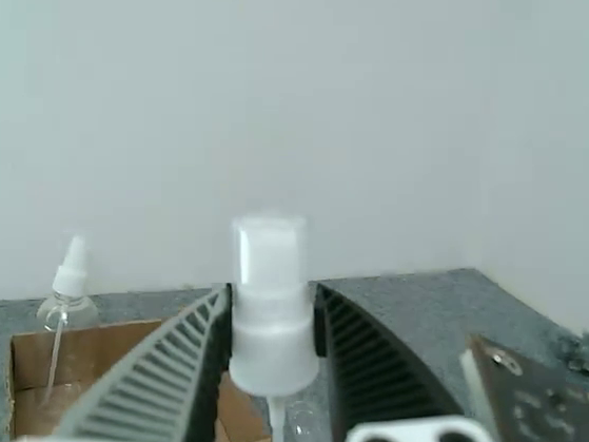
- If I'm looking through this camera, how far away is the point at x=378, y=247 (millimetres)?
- 784 mm
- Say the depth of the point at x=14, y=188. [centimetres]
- 50.9 cm
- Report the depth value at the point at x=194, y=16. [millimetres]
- 519 mm
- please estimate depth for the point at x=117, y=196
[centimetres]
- 56.0 cm
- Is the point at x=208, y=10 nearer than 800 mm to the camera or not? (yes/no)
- yes
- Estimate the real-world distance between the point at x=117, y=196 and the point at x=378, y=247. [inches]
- 16.5 in
